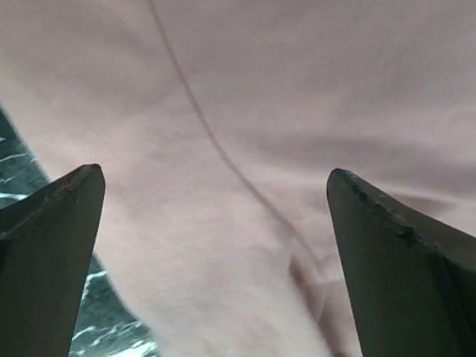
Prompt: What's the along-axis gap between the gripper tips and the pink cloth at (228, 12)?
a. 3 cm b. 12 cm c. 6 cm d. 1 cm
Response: c

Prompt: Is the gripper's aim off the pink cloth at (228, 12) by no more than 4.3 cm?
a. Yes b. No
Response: a

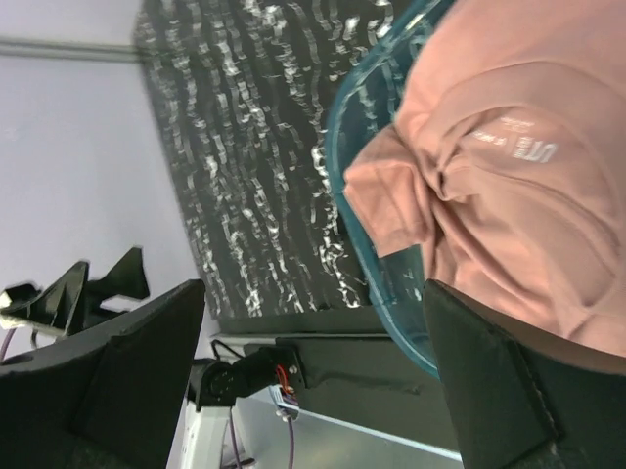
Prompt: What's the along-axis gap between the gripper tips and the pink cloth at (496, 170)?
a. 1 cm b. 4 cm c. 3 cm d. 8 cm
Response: d

